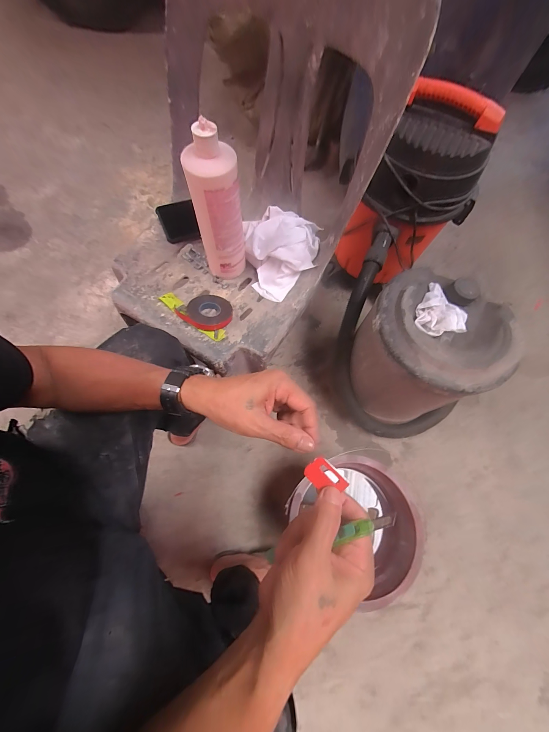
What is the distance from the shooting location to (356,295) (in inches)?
27.40

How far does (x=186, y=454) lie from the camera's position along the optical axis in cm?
77.5

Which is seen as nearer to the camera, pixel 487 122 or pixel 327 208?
pixel 487 122

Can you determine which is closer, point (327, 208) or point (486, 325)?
point (486, 325)

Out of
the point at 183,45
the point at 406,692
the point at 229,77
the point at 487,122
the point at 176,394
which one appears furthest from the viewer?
the point at 229,77

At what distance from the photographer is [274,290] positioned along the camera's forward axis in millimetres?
541

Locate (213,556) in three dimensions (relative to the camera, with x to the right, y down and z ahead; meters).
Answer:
(-0.158, 0.491, 0.679)

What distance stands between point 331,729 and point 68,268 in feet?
4.951

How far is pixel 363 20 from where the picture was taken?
1.154 feet

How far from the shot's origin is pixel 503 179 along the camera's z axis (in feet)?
3.921

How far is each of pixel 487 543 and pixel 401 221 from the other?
89.2 centimetres

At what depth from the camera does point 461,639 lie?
2.083ft

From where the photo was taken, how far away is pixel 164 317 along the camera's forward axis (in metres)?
0.493

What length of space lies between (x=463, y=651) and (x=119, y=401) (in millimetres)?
957

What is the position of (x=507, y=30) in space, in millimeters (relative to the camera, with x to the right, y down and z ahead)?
(536, -771, 615)

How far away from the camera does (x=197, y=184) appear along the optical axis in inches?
14.94

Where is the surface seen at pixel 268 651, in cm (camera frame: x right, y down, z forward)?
(-0.5, 20.7, 19.1)

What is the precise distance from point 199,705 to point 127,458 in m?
0.282

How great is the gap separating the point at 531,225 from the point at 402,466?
1193 mm

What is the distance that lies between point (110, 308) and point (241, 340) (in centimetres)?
69.0

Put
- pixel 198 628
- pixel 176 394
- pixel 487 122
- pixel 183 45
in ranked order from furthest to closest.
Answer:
pixel 487 122 > pixel 183 45 > pixel 198 628 > pixel 176 394

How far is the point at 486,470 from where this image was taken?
794 millimetres
